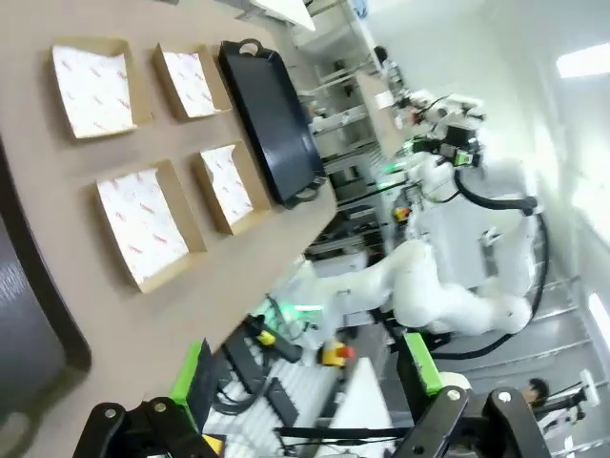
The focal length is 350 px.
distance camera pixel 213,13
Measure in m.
about 0.656 m
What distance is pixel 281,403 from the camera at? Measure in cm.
about 80.7 cm
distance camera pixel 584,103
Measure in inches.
about 81.7 in
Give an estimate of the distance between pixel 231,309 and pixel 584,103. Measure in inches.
about 125.1 in
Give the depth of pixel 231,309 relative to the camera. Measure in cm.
about 52.7 cm
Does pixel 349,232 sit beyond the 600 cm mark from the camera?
no
